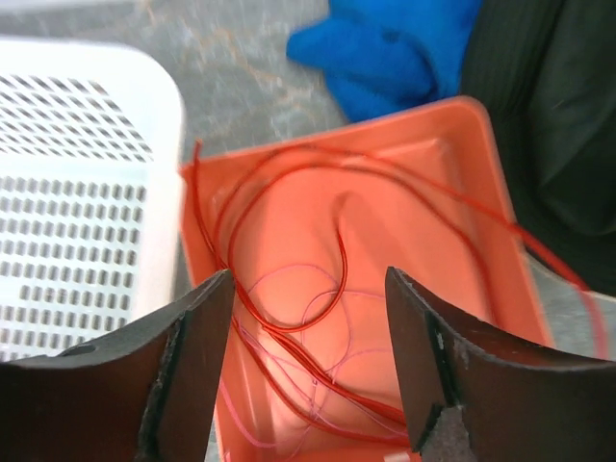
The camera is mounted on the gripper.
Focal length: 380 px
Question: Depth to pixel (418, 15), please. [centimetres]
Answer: ~24.0 cm

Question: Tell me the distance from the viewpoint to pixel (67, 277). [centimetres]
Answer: ~27.3 cm

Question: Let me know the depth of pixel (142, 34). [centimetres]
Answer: ~29.8 cm

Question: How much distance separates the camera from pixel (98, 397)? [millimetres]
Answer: ~57 mm

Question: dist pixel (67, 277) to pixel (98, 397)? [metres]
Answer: ~0.261 m

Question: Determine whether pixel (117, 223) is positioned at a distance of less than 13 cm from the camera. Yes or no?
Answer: No

